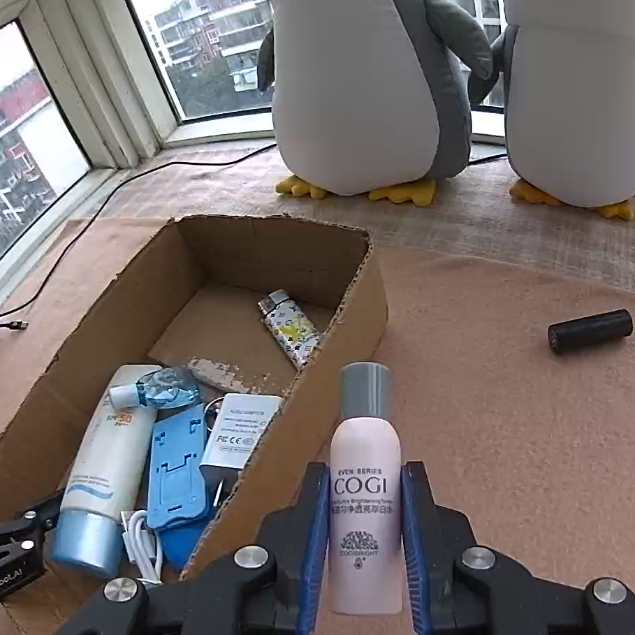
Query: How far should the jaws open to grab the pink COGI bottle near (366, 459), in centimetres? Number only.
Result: 1.8
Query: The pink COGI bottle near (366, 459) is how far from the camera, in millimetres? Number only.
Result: 109
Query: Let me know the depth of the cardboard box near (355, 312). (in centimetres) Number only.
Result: 20.2
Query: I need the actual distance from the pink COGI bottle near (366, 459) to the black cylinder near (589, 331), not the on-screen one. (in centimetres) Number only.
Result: 17.3
